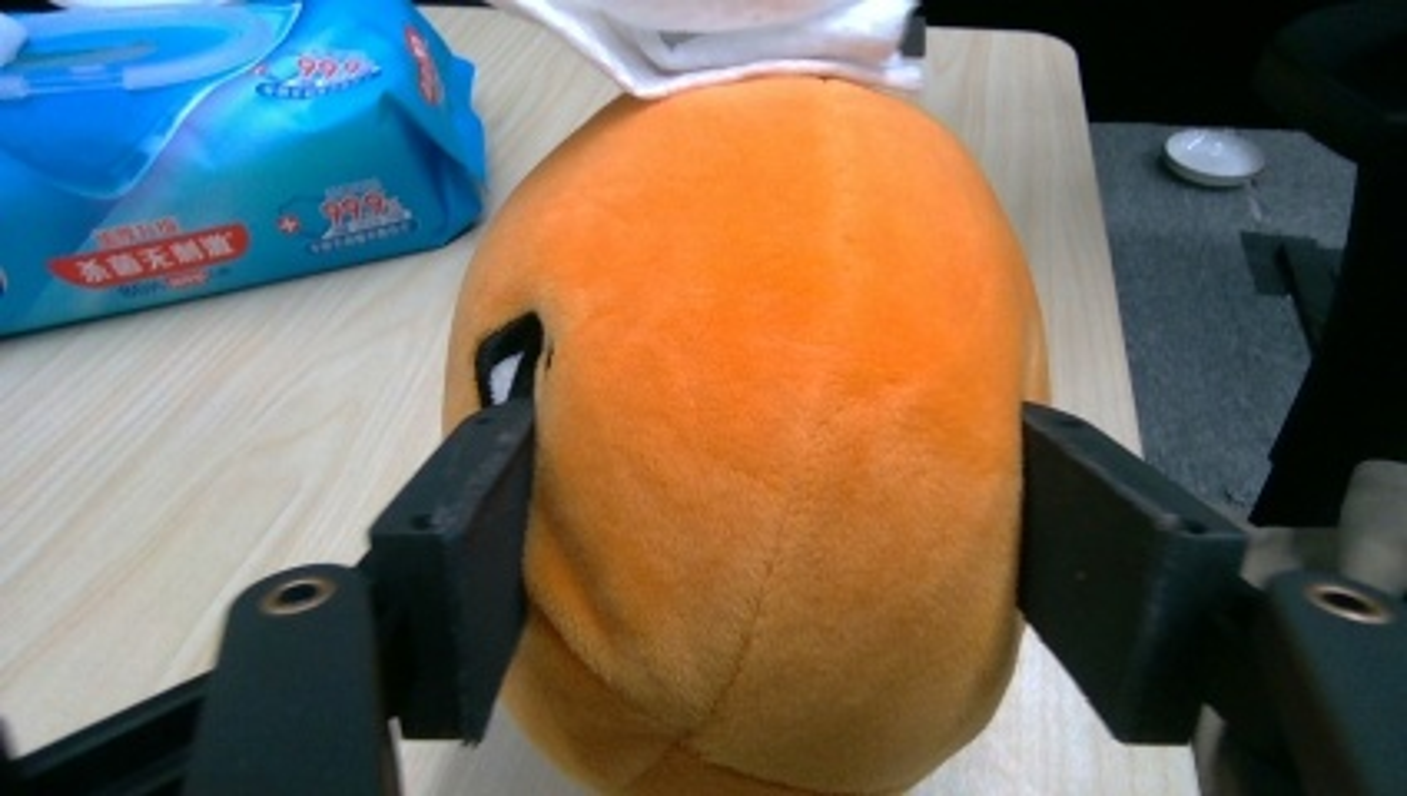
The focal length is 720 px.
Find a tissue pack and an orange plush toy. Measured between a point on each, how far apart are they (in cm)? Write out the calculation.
Tissue pack: at (240, 140), depth ≈ 23.0 cm
Orange plush toy: at (748, 280), depth ≈ 8.1 cm
Difference across the image ≈ 16.9 cm
Depth difference = 23.0 − 8.1 = 14.9 cm
Straight-line distance = √(difference across the image² + depth difference²) = √(16.9² + 14.9²) = 22.5 cm
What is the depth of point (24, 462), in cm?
21.8
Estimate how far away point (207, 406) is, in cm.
22.9
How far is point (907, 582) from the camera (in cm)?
7.7
